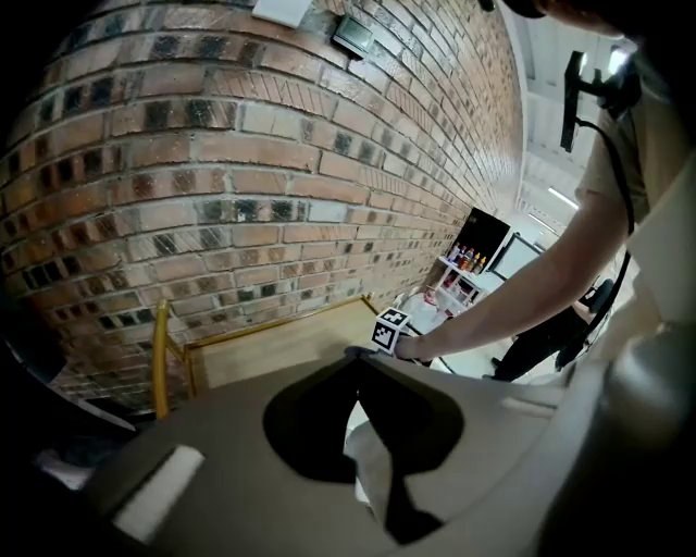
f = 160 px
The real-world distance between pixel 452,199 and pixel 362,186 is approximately 27 in.
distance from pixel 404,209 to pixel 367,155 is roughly 11 in
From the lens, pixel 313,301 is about 24 in away.
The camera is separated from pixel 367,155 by 14 in.
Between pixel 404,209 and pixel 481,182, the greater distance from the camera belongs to pixel 481,182.
